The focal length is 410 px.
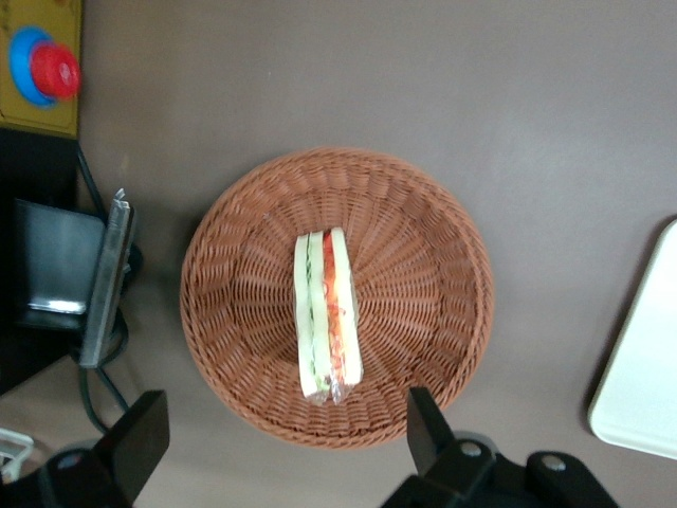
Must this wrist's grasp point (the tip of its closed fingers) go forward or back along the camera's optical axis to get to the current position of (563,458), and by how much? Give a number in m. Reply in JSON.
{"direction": "back", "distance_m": 0.065}

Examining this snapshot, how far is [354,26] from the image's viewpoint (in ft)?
1.27

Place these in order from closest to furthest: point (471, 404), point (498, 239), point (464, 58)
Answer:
point (464, 58) → point (498, 239) → point (471, 404)

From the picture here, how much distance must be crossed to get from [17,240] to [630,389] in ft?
2.04

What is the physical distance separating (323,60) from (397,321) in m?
0.27

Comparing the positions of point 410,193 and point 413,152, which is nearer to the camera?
point 410,193

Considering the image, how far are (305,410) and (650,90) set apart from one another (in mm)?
466

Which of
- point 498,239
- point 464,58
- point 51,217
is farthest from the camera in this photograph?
point 498,239

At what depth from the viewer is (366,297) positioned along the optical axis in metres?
0.42

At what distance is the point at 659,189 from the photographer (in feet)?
1.35

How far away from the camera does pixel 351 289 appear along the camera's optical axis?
1.186 ft

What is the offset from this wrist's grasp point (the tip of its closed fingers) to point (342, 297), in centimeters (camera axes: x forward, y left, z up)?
(18.9, -1.3, 1.9)

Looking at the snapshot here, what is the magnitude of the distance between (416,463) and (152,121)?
400mm

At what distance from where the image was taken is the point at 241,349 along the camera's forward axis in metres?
0.43

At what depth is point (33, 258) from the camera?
357 millimetres

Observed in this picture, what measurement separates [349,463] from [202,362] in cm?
21.3

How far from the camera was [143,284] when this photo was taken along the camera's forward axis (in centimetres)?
43.7

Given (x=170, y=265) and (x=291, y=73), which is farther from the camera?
(x=170, y=265)

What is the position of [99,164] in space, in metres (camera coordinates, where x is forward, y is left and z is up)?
(0.414, 0.245, 0.096)

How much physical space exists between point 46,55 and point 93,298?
0.20 m

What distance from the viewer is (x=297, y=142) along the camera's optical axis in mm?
407

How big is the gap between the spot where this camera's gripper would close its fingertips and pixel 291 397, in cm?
29.1

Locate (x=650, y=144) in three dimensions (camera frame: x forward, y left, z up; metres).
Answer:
(0.404, -0.306, 0.114)

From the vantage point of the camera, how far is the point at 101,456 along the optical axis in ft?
0.36

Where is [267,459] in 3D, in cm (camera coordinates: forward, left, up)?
(47.5, 8.6, -23.3)

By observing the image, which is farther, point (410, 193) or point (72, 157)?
point (72, 157)

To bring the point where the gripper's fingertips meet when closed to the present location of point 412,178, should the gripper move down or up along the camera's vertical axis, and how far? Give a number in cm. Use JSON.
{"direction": "up", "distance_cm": 12.3}
